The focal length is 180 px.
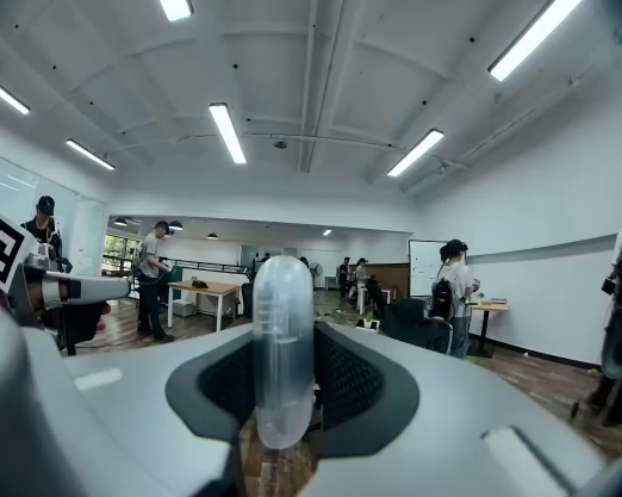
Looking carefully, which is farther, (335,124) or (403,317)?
(335,124)

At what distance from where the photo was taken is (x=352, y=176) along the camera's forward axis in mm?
3938

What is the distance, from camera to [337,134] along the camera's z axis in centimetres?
271.0

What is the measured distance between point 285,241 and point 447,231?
14.932 ft

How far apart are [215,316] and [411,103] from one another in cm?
485.3

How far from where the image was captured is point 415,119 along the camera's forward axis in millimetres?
2136

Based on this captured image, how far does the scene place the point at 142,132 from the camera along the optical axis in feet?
7.698

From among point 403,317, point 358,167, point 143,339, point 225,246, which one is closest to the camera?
point 403,317

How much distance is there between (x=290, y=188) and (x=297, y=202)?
0.337 m

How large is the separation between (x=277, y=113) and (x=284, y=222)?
80.44 inches

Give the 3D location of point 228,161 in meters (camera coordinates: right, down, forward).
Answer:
(-1.880, -1.989, 3.600)

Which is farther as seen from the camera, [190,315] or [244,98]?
[190,315]

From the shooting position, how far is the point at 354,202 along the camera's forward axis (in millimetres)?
3901

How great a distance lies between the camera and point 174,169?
3422 millimetres

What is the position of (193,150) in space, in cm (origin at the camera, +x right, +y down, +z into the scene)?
(-262.8, -219.6, 324.9)

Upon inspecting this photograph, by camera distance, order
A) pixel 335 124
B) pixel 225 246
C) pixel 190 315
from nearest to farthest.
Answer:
pixel 335 124
pixel 190 315
pixel 225 246

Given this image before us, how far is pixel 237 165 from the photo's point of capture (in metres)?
3.621

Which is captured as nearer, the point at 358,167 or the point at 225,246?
the point at 358,167

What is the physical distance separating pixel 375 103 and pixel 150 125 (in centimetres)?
398.6

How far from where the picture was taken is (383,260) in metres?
5.600

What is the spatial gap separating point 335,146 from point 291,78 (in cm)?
150.2

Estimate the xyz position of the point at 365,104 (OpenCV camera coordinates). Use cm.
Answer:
(78.3, -197.1, 202.7)

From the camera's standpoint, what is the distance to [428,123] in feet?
6.280
